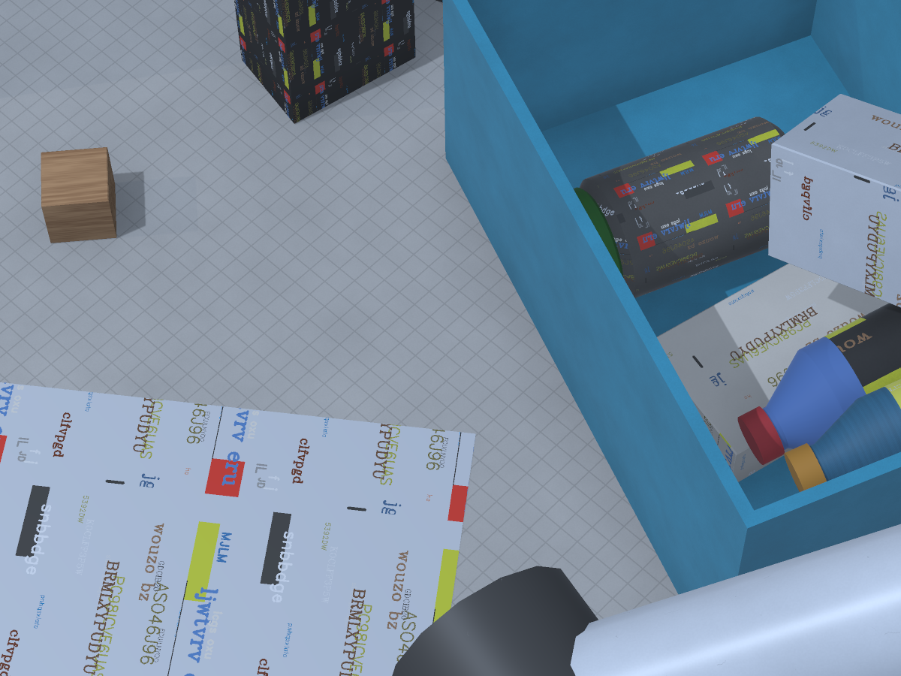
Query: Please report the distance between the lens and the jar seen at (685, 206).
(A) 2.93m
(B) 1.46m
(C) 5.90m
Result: B
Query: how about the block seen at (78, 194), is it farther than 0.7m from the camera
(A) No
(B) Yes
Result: B
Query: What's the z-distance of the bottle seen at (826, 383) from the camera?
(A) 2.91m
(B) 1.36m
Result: B
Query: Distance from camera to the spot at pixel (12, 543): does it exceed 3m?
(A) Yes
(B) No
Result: B
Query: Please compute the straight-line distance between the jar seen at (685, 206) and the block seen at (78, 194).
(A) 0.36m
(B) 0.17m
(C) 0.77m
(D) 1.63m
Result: A
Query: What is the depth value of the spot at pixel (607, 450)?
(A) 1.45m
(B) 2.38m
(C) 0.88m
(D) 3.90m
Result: A
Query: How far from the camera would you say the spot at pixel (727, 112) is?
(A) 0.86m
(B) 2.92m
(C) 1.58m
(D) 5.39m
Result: C
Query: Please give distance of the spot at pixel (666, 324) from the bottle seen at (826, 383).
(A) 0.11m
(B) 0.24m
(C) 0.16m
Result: C
